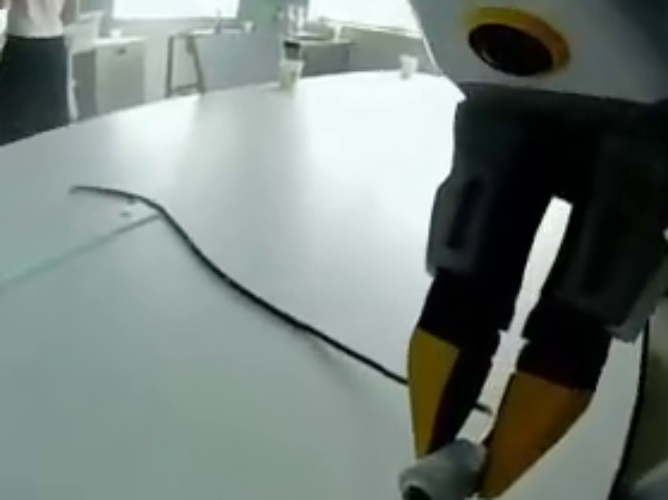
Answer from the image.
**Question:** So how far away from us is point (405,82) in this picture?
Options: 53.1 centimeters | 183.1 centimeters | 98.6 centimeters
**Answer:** 183.1 centimeters

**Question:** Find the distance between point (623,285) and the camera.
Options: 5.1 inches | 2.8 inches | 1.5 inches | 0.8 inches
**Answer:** 5.1 inches

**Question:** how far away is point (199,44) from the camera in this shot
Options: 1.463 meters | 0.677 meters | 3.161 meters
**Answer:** 1.463 meters

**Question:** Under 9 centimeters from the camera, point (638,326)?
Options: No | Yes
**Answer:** No

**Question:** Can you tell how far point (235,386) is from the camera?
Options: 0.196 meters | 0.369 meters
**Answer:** 0.369 meters

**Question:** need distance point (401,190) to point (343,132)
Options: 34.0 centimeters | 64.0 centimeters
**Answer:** 34.0 centimeters

